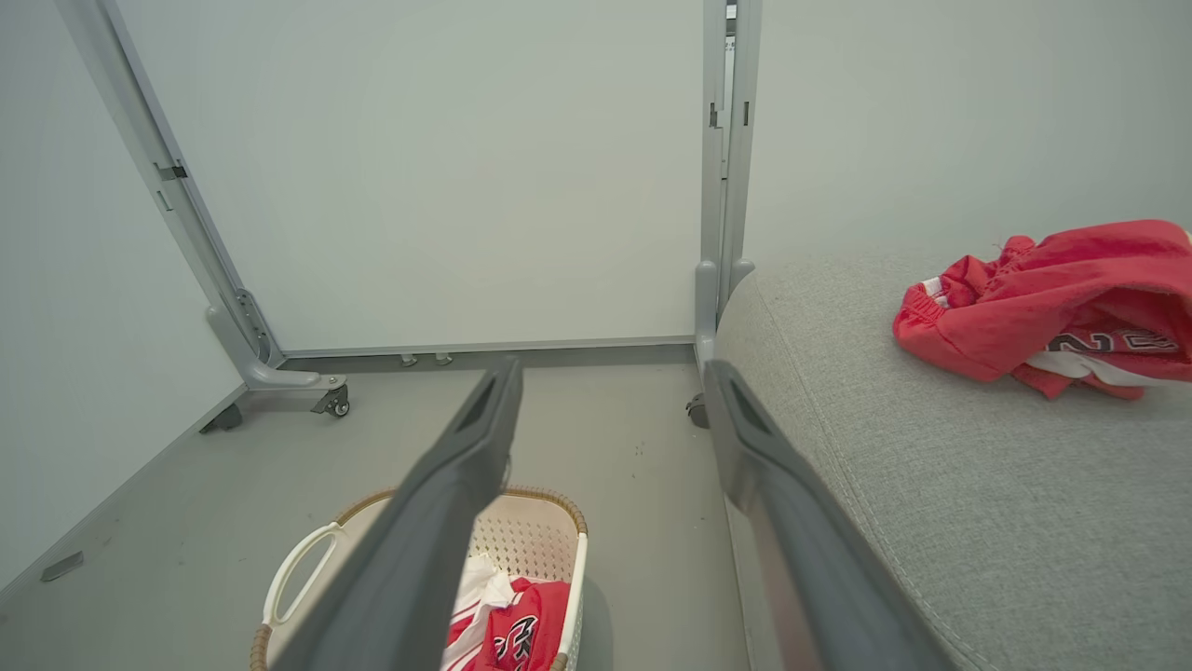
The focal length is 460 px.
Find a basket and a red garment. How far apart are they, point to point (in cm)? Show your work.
Basket: pixel (527, 529), depth ≈ 54.7 cm
Red garment: pixel (1065, 313), depth ≈ 24.9 cm
Gap across the image ≈ 42.6 cm
Depth gap = 54.7 - 24.9 = 29.8 cm
Distance = √(gap across the image² + depth gap²) = √(42.6² + 29.8²) = 52.0 cm
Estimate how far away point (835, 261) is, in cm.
51.1
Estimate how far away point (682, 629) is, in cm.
52.2
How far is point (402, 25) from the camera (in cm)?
70.2
